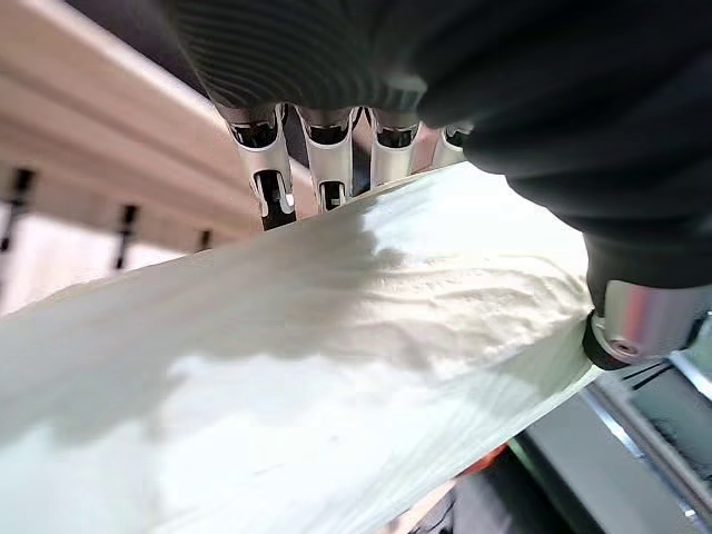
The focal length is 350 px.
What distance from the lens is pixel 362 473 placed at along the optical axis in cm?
8.5

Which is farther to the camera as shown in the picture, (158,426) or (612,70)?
(158,426)

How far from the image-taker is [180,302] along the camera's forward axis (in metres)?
0.09

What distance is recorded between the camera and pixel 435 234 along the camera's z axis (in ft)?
0.36

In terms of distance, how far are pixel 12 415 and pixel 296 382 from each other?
2.28 inches

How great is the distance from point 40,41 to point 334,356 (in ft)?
0.88

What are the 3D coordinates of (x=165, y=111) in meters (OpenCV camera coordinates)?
(-0.148, -0.130, 0.260)

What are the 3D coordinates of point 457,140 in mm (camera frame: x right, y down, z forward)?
(34, -54, 128)

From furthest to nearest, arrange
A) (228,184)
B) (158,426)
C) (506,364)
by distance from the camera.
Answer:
(228,184)
(506,364)
(158,426)

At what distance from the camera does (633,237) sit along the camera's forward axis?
0.210 ft

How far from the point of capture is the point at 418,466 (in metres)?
0.09

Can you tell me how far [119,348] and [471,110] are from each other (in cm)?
9.0

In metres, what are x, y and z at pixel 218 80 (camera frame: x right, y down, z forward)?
(-0.031, -0.045, 0.075)

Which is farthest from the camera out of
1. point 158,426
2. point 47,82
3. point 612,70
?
point 47,82

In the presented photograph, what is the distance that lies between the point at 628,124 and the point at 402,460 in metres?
0.08

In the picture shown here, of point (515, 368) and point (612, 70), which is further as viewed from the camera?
point (515, 368)

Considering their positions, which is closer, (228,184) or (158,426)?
(158,426)

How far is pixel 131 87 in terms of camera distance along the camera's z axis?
0.775 feet

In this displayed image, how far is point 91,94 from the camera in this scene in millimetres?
245

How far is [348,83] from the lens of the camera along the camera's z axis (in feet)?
0.22

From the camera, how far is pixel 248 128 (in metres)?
0.11

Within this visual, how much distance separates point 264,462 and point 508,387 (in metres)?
0.07
